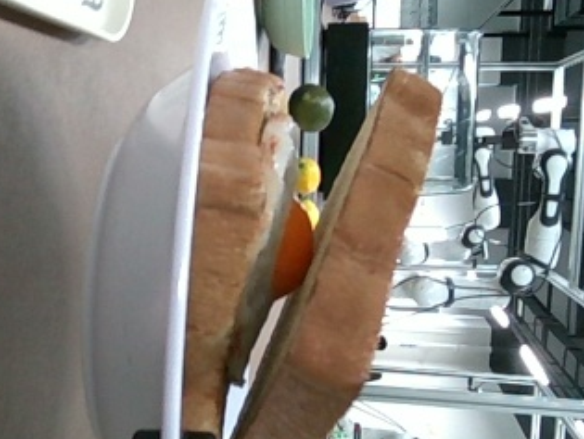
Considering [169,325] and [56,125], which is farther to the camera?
[56,125]

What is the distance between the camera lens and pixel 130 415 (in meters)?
0.166

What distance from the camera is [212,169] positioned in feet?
0.519

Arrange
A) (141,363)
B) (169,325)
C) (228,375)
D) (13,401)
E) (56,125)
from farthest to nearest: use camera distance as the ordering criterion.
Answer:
(56,125), (13,401), (228,375), (141,363), (169,325)

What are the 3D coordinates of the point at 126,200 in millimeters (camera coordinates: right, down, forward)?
(-38, -4, 162)

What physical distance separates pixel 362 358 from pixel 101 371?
62 millimetres

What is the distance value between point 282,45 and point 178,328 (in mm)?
769

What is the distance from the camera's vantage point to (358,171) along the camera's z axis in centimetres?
18.2

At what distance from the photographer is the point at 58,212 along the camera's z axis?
305 millimetres

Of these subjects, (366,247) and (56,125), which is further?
(56,125)

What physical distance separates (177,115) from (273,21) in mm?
718

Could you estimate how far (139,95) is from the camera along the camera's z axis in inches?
16.34

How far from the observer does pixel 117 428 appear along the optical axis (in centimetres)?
17.2

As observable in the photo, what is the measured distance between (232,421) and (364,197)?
0.078 meters

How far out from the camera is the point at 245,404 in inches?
7.56

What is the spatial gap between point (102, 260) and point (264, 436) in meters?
0.058

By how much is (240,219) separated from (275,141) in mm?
26

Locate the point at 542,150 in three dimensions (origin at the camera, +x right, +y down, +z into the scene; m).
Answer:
(0.823, -0.227, 2.481)

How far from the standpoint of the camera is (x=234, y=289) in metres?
0.163

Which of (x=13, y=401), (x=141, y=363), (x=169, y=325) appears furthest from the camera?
(x=13, y=401)

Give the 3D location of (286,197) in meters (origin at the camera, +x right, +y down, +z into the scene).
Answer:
(-0.002, -0.006, 0.180)

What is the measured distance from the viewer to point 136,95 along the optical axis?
0.407 m
